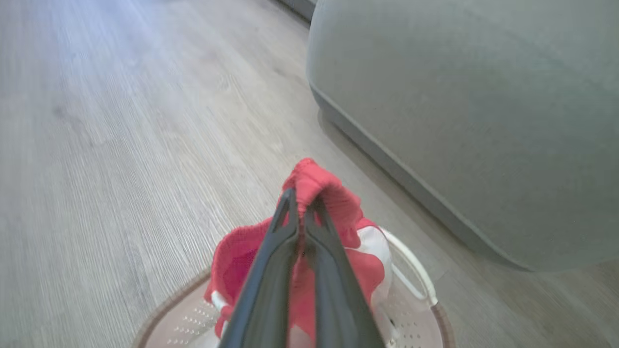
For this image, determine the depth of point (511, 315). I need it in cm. 42.2 cm.
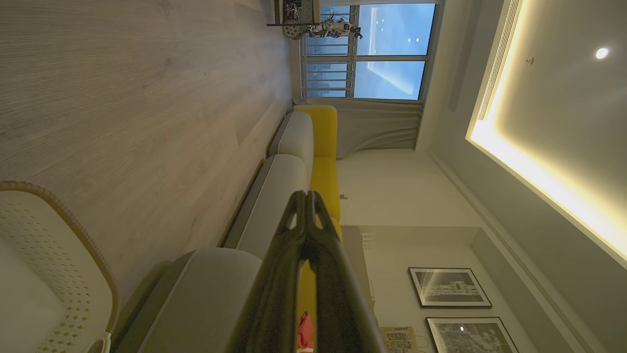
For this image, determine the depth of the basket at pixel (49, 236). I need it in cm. 32.1 cm.
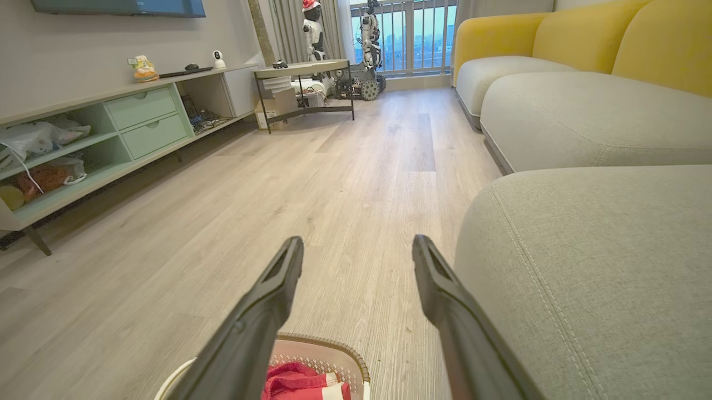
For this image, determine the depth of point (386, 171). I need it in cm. 142.3 cm.
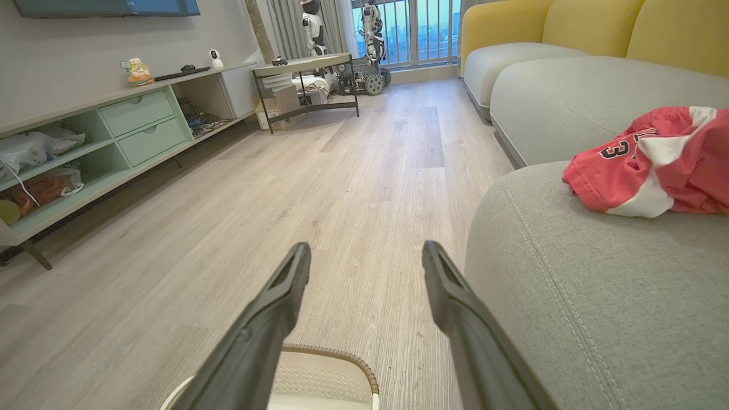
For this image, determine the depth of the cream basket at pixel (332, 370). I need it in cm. 46.5 cm.
